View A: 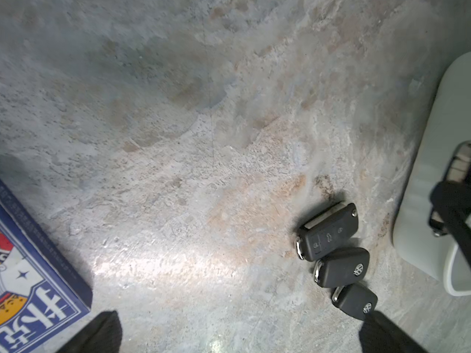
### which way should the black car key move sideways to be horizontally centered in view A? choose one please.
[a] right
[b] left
[b] left

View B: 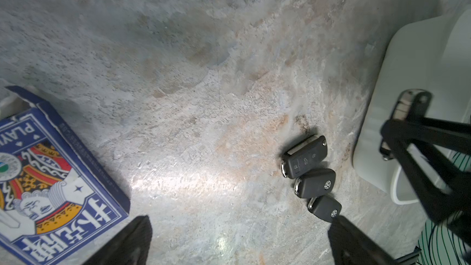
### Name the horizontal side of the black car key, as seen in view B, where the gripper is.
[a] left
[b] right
[a] left

